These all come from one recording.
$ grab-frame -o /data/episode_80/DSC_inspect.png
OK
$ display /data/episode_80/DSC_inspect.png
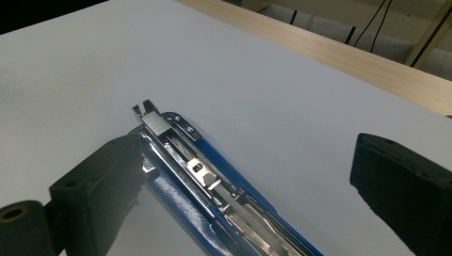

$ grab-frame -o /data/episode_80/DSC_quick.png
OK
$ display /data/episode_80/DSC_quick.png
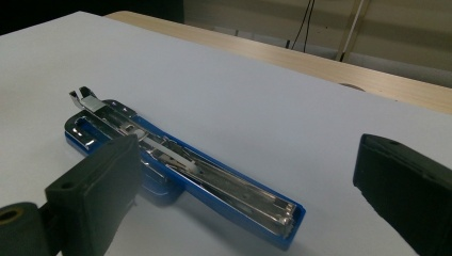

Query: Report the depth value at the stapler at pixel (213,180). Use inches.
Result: 5.6 inches
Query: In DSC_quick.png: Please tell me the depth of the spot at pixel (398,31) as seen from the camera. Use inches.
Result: 42.9 inches
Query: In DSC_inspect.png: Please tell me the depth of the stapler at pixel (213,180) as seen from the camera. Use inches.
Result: 5.6 inches
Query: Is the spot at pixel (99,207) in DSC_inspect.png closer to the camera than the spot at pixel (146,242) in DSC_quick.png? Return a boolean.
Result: true
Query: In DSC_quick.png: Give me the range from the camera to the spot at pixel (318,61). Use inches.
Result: 14.2 inches
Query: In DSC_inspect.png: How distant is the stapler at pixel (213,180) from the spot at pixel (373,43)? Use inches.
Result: 52.7 inches
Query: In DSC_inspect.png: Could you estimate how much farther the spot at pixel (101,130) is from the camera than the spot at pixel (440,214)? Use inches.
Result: 6.2 inches
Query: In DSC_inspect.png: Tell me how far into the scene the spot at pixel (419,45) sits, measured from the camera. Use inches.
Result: 42.1 inches
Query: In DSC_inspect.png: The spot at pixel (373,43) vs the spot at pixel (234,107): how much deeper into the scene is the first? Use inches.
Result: 36.3 inches
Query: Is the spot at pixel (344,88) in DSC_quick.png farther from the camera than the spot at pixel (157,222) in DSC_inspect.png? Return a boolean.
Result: true
